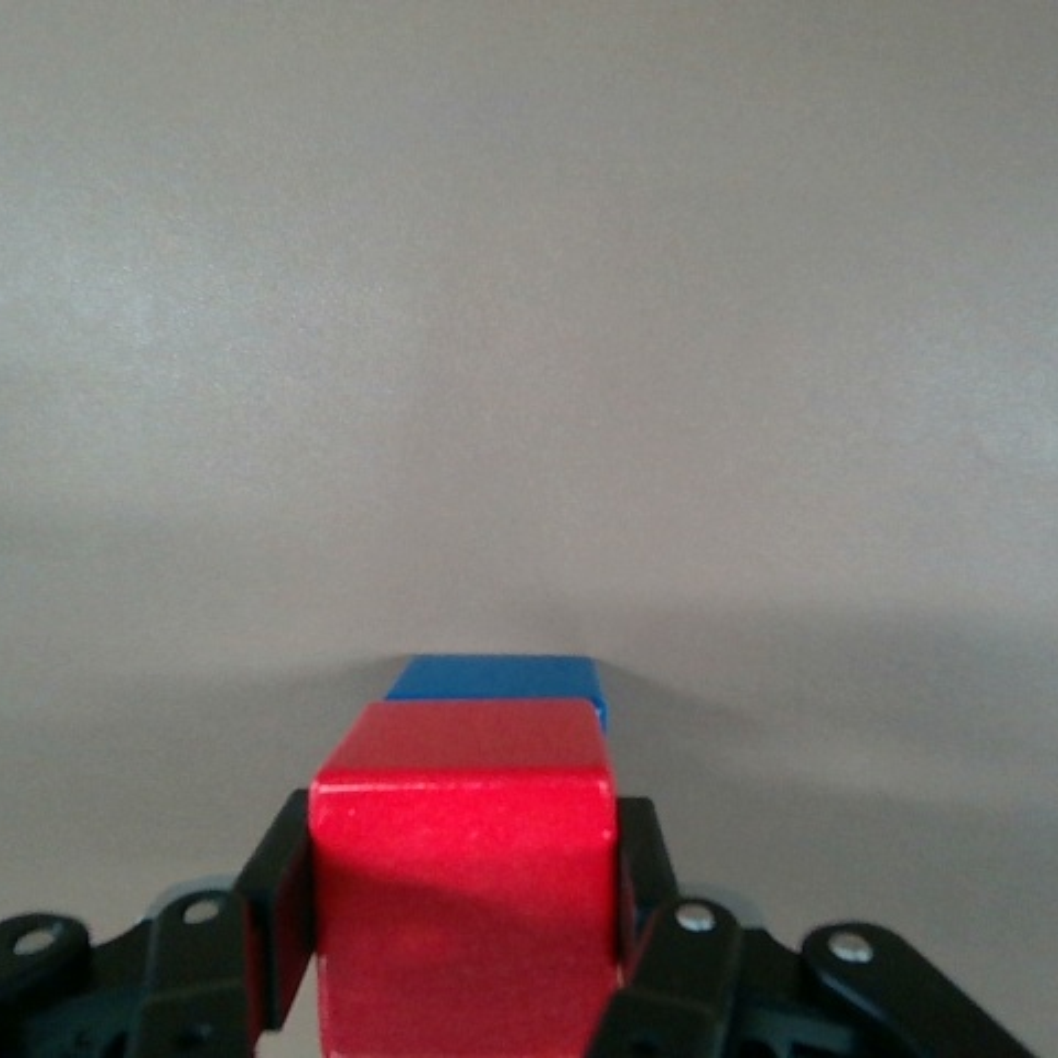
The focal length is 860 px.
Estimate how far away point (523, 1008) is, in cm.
13.5
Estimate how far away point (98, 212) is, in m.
0.223
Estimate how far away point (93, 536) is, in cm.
22.8
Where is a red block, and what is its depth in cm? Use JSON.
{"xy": [463, 816], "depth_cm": 13.4}
